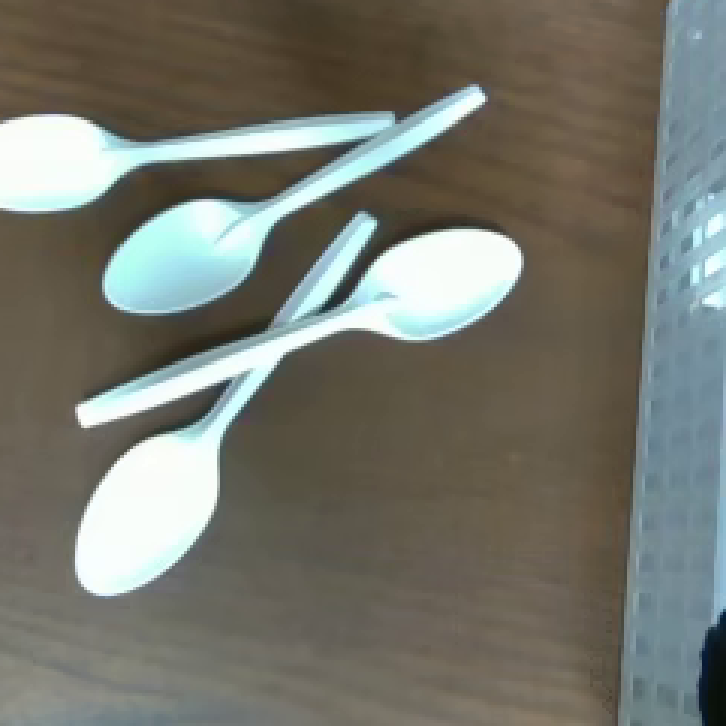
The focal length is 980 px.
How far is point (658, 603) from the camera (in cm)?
31.4
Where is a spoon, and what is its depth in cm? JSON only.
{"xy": [188, 254], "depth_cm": 35.5}
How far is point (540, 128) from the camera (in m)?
0.383
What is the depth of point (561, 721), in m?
0.333
